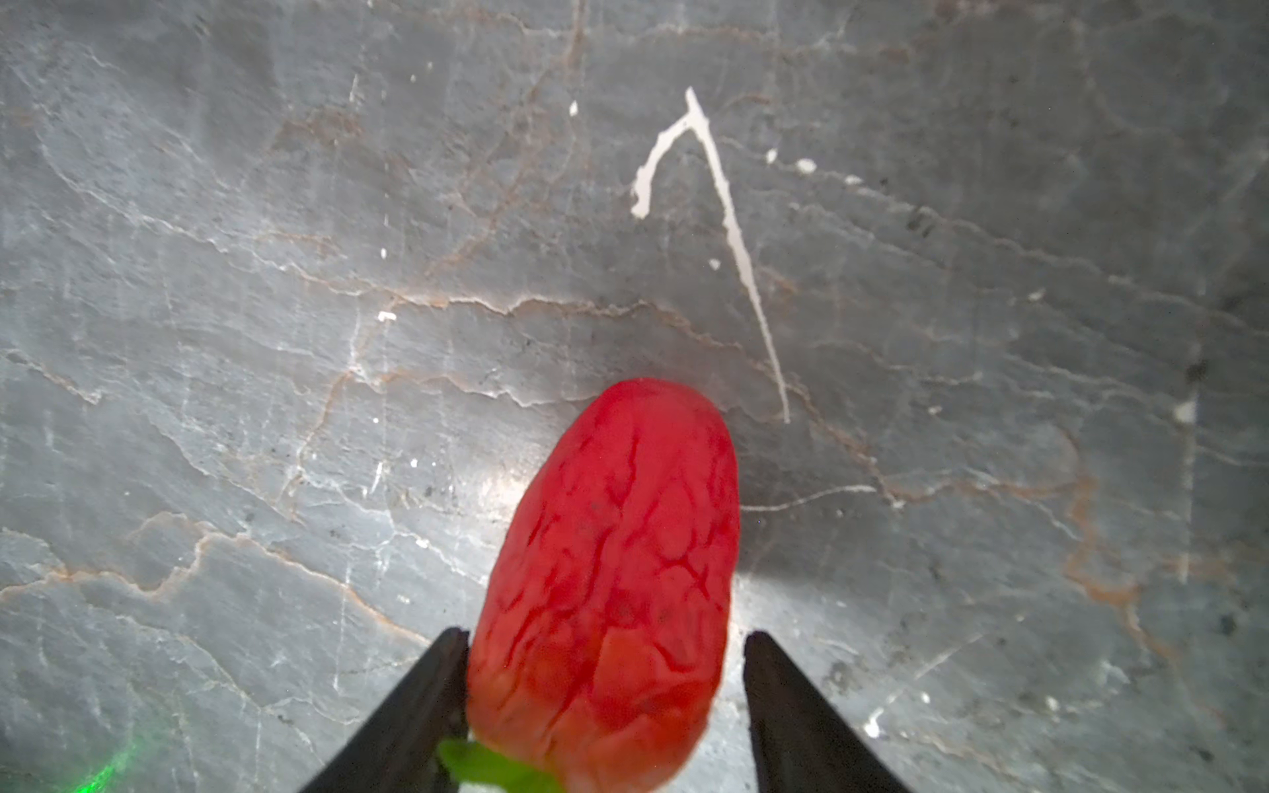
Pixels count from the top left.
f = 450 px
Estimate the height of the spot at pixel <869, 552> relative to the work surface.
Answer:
0.0 inches
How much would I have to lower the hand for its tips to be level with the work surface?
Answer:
0.9 inches
